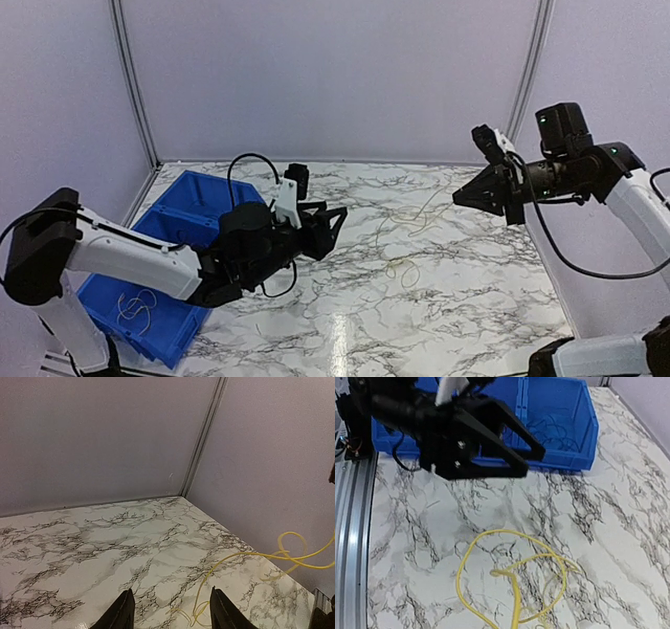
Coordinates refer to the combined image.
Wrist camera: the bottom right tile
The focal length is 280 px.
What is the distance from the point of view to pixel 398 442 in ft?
1.782

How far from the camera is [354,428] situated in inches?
23.07

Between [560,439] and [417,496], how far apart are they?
1.149 feet

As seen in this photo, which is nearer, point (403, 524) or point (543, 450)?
point (543, 450)

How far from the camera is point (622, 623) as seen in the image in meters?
0.386

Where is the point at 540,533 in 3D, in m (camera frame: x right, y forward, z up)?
(0.065, 0.486, -0.052)

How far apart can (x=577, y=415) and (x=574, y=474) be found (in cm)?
16.5

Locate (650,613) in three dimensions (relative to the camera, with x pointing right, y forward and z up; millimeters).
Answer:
(240, 395, -178)

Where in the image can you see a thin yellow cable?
[517,608]

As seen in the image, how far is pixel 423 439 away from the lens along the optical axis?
0.257 meters

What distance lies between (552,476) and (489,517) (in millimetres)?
164

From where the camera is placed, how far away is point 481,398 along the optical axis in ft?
0.994

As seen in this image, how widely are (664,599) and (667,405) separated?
1.670 feet

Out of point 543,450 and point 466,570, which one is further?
point 466,570

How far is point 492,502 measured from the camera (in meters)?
0.525

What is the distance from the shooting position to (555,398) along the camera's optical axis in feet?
2.225

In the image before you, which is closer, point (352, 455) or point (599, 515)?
point (599, 515)

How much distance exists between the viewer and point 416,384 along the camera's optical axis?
667 mm
